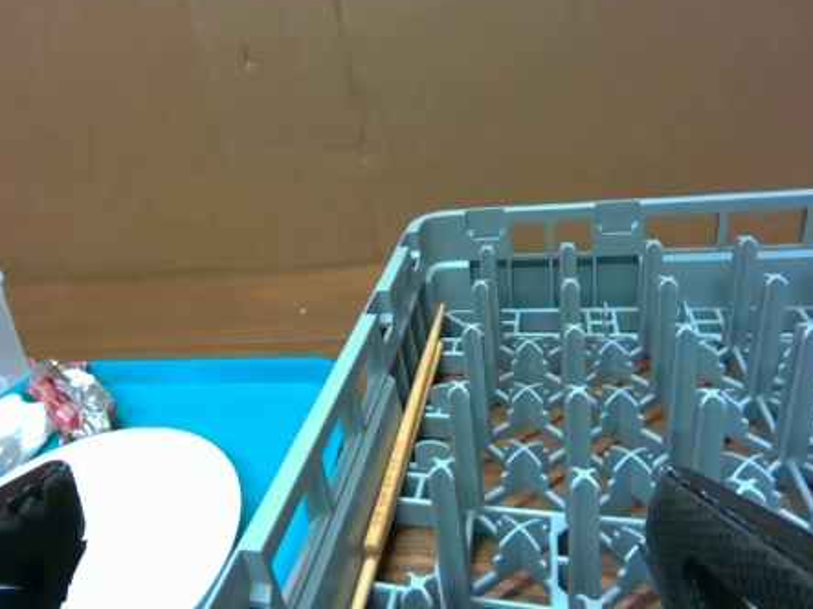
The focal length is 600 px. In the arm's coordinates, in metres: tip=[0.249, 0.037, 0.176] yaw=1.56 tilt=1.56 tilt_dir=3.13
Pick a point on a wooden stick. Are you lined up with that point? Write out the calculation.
Wooden stick: pixel (434, 349)
Going straight down, the gripper lands: below the image
Error right in the image ≈ 0.026 m
Error up in the image ≈ 0.280 m
Image right, in the arm's axes = (cos(yaw), sin(yaw)) = (cos(1.56), sin(1.56)) = (0.011, 1.000)
Image up, in the arm's axes = (-sin(yaw), cos(yaw)) = (-1.000, 0.011)
Move = error right × image right + error up × image up = 0.026 × (0.011, 1.000) + 0.280 × (-1.000, 0.011) = (-0.280, 0.029) m
Goal = tip + move = (0.249, 0.037) + (-0.280, 0.029) = (-0.031, 0.066) m
Length of the move = √((-0.280)² + 0.029²) = 0.281 m
Lined up (within 0.02 m)? 0.281 ≥ 0.02, so no
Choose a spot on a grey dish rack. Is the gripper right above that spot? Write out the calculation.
Grey dish rack: pixel (773, 342)
Going straight down, the gripper lands: below the image
Error right in the image ≈ 0.218 m
Error up in the image ≈ 0.221 m
Image right, in the arm's axes = (cos(yaw), sin(yaw)) = (cos(1.56), sin(1.56)) = (0.011, 1.000)
Image up, in the arm's axes = (-sin(yaw), cos(yaw)) = (-1.000, 0.011)
Move = error right × image right + error up × image up = 0.218 × (0.011, 1.000) + 0.221 × (-1.000, 0.011) = (-0.219, 0.220) m
Goal = tip + move = (0.249, 0.037) + (-0.219, 0.220) = (0.030, 0.257) m
Length of the move = √((-0.219)² + 0.220²) = 0.310 m
Lined up (within 0.02 m)? 0.310 ≥ 0.02, so no
